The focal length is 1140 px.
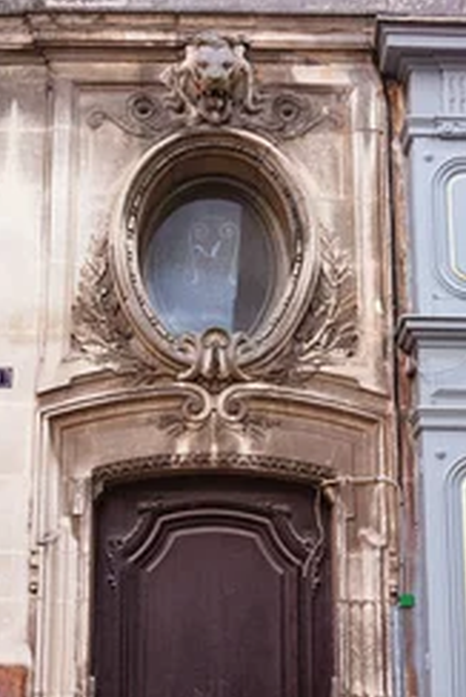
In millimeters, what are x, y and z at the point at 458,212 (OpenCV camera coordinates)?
(1275, -753, 6595)

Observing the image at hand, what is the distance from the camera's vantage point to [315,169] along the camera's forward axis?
6.82m

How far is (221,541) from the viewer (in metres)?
6.27

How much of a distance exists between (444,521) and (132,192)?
2.54 metres

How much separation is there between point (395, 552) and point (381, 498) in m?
0.31

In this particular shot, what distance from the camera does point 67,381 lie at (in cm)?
630

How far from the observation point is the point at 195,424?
20.5 ft

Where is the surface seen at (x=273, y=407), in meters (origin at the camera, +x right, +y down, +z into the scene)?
(0.22, 0.33, 6.33)

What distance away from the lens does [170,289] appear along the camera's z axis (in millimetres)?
6771

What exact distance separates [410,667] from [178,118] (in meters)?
3.40

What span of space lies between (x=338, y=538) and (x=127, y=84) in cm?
295

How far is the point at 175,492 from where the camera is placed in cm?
632

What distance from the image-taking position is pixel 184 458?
6.20m

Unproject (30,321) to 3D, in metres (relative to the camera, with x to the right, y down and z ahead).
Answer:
(-1.14, -0.14, 6.44)

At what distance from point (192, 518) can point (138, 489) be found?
345 mm

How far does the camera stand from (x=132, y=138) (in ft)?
22.4

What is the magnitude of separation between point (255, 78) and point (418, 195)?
1.22 meters

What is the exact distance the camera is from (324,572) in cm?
623
